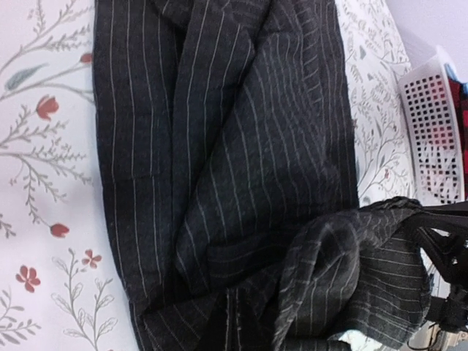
Query: Question for the scene: gripper goes 5 inches ahead in its facing direction — is the black cloth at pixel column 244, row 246 still beyond it?
Result: No
Query: Is the basket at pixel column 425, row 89 left or right of the robot hand?
Result: right
Query: Does pointing the jaws straight at the basket require an upward or a downward shift in the gripper camera image?
Result: up
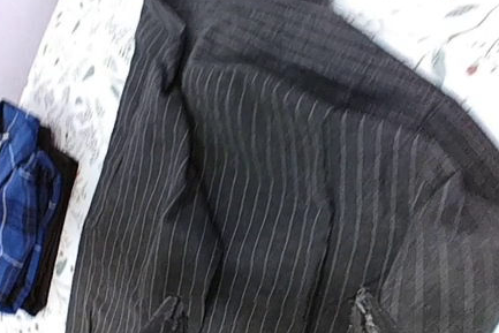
Query: Question for the scene: gripper goes 10 inches ahead in its facing direction — is the cloth at pixel column 287, row 173 still beyond it?
Result: No
Query: Is the cloth at pixel column 287, row 173 left or right of the robot hand?
Result: right
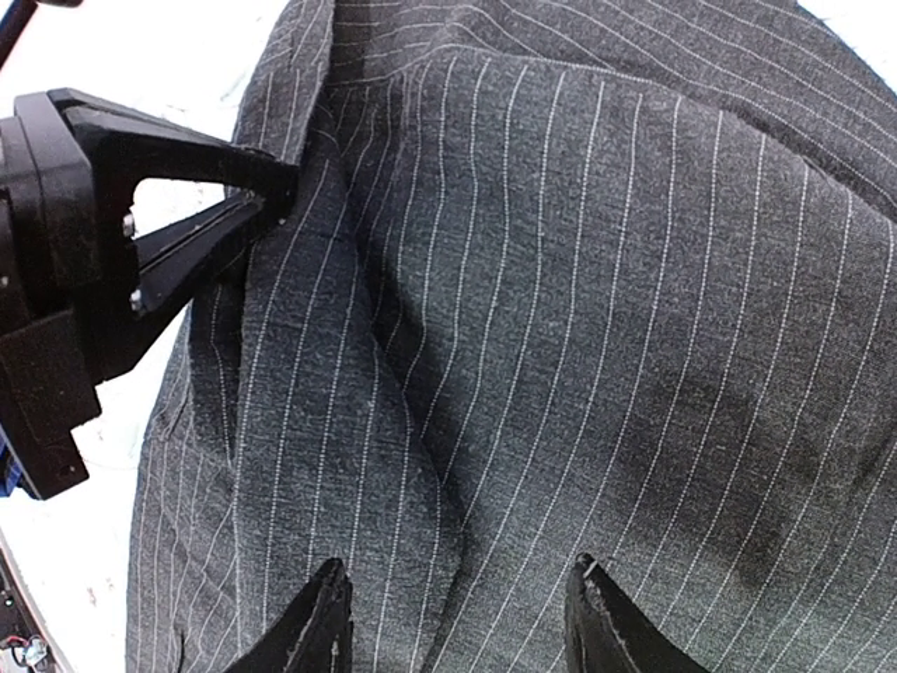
Query: Question for the scene: gripper goes 5.3 inches ahead in its facing direction — is the cloth at pixel column 568, row 307 still beyond it?
Result: No
Query: Is the cloth at pixel column 568, row 307 left or right of the robot hand?
Result: right
